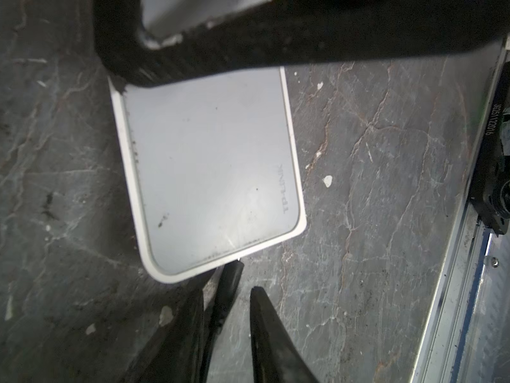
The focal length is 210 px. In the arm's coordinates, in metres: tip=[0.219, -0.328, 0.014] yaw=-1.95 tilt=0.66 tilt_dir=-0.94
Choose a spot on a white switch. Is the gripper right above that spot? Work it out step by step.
White switch: pixel (208, 166)
Spot straight below the gripper: (221, 301)
Error right in the image ≈ -0.012 m
Error up in the image ≈ 0.055 m
Image right, in the arm's axes = (cos(yaw), sin(yaw)) = (cos(-1.95), sin(-1.95)) = (-0.370, -0.929)
Image up, in the arm's axes = (-sin(yaw), cos(yaw)) = (0.929, -0.370)
Move = error right · image right + error up · image up = -0.012 · (-0.370, -0.929) + 0.055 · (0.929, -0.370) = (0.056, -0.009) m
Goal = tip + move = (0.219, -0.328) + (0.056, -0.009) = (0.275, -0.337) m
Length of the move = √(0.056² + (-0.009)²) = 0.057 m
Lined up (within 0.02 m)? 0.057 ≥ 0.02, so no
